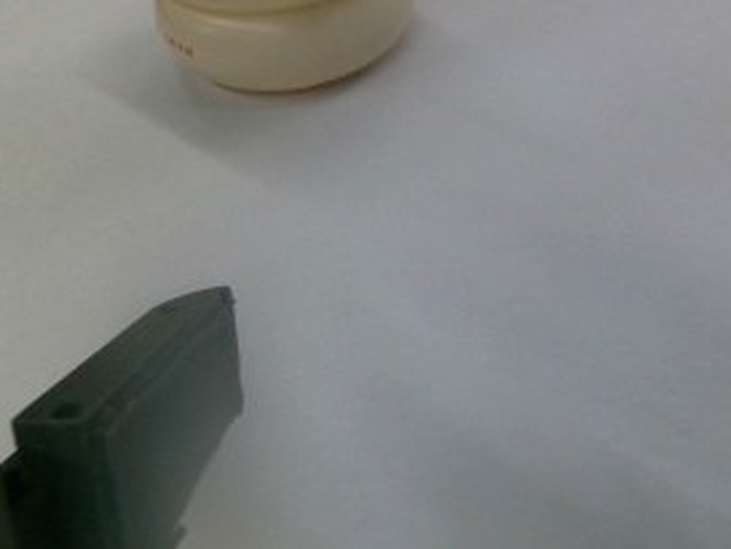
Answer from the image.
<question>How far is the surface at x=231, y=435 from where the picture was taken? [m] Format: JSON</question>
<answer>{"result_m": 0.143}</answer>
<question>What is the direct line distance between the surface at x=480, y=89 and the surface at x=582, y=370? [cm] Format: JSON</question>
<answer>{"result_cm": 12.0}</answer>
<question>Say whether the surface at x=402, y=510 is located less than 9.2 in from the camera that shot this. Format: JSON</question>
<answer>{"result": true}</answer>
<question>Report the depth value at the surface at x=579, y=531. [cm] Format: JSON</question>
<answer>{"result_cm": 11.6}</answer>
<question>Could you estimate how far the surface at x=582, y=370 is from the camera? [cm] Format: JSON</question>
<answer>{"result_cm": 13.8}</answer>
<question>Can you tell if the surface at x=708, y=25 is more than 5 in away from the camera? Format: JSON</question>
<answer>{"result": true}</answer>
